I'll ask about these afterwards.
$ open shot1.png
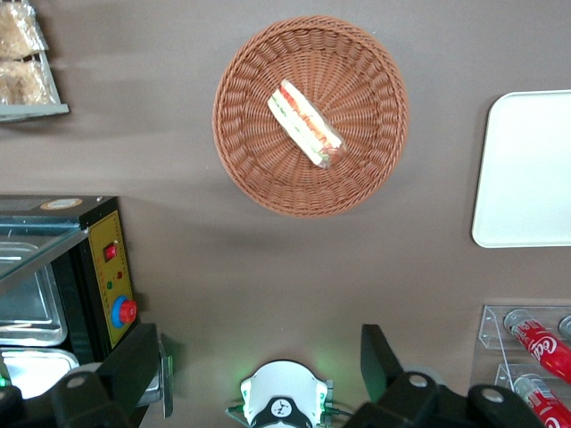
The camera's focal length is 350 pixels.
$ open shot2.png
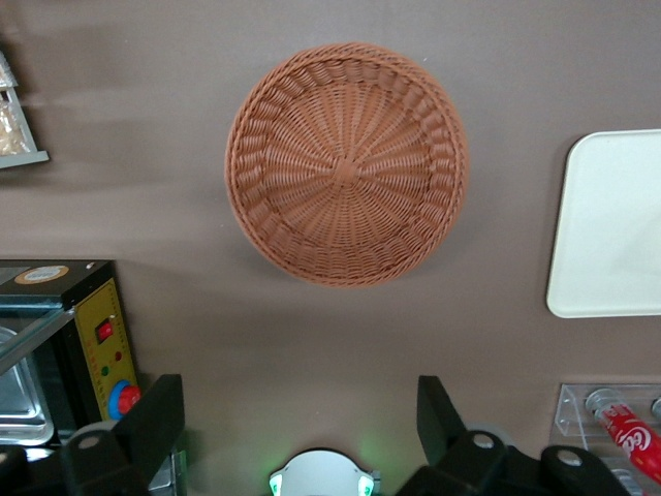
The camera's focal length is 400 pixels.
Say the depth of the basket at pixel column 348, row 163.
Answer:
It's roughly 51.9 cm from the lens.
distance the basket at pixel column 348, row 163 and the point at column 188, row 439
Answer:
roughly 56.4 cm
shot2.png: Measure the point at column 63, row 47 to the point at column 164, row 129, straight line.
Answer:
roughly 14.8 cm
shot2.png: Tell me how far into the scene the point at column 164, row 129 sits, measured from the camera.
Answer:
That's 52.4 cm.
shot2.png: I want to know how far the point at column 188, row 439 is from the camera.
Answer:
Roughly 71.4 cm.
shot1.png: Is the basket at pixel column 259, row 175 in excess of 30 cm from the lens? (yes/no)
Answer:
yes
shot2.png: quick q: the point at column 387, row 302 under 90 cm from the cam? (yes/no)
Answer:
yes
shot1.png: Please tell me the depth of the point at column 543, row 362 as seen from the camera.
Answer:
It's about 57.8 cm away.
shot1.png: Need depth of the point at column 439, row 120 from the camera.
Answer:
About 56.0 cm from the camera.
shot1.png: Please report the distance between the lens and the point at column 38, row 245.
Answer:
49.5 cm.
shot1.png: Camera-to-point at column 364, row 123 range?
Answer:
Depth: 55.4 cm.
